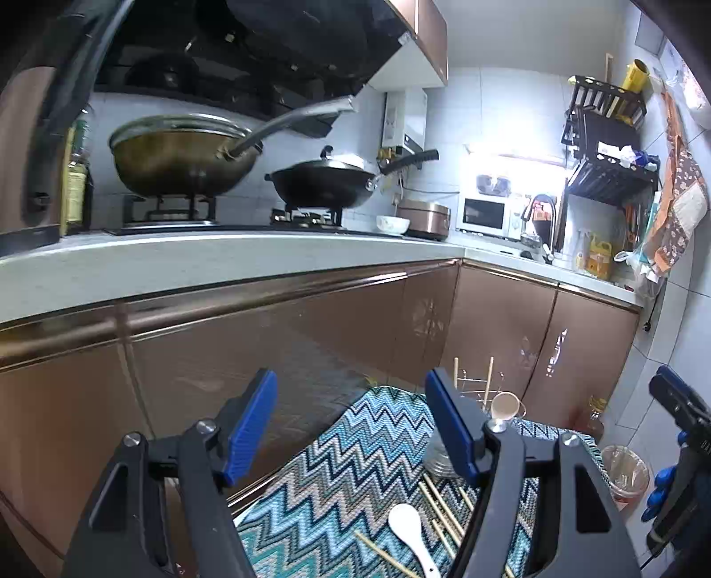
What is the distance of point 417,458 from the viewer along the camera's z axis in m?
0.41

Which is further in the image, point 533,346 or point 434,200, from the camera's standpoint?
point 434,200

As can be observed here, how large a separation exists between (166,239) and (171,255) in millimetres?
14

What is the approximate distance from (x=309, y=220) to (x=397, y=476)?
2.184 ft

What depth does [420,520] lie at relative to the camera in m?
0.28

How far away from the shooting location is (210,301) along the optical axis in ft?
0.79

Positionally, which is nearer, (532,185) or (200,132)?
(200,132)

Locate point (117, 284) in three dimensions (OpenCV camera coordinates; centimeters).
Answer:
(-18.2, -1.2, 15.4)

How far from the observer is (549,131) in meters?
1.11

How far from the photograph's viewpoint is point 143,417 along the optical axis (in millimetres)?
190

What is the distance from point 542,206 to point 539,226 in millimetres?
125

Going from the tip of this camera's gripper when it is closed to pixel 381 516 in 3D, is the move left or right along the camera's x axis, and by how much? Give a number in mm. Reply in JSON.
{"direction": "right", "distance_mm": 41}

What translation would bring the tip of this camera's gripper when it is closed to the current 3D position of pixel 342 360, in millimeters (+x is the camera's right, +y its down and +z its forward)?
(-15, 74, 347)

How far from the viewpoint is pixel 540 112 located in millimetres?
1105

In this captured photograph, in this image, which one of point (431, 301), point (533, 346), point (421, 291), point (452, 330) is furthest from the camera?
point (452, 330)

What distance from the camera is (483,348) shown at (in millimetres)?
1102

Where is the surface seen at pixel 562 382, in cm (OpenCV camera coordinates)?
(92.1, 36.1, 89.1)

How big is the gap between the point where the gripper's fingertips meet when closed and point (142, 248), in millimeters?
186

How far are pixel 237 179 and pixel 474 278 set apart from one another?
983 millimetres

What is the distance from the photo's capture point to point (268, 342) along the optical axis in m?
0.32

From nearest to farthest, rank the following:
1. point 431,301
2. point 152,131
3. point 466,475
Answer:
point 466,475, point 152,131, point 431,301

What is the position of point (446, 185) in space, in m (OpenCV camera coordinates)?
(0.612, -0.734, 1.574)

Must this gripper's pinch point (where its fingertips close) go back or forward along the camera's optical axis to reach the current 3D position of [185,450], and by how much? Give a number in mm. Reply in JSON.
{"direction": "back", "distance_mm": 67}

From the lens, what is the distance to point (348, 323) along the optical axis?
0.46 meters

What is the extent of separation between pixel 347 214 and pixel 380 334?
0.87 m

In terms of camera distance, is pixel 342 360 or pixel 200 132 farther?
pixel 342 360

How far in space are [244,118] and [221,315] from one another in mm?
800
